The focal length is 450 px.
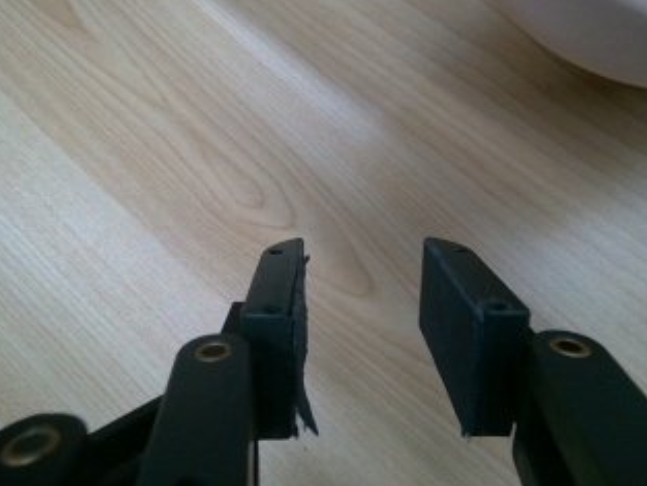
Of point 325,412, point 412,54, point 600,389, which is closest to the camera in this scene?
point 600,389

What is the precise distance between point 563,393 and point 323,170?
120 millimetres

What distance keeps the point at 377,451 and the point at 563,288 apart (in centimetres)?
8.4

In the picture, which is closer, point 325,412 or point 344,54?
point 325,412

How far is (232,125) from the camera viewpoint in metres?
0.17

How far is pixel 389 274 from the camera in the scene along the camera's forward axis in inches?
6.19

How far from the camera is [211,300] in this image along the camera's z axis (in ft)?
0.52

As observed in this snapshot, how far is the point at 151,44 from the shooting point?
0.580 feet

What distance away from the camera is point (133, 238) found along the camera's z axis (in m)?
0.16

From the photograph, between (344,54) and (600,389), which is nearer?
(600,389)

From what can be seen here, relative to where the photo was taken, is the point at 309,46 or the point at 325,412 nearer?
the point at 325,412

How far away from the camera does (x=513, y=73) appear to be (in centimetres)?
17.0

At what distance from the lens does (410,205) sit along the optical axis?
16.2cm

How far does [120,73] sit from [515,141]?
15.3 cm

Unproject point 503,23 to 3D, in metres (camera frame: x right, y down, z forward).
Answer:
(0.070, -0.086, 0.174)

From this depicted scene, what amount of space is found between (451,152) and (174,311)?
4.52 inches

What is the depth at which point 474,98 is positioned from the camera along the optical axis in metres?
0.17

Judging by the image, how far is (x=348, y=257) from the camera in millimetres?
159

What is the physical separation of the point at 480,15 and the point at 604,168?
2.97 inches

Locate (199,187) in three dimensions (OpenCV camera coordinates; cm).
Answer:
(-4.6, -2.1, 16.5)

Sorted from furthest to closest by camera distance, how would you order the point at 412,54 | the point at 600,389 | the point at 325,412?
the point at 412,54 → the point at 325,412 → the point at 600,389

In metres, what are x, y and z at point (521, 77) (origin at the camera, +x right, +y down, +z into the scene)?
(0.076, -0.063, 0.170)
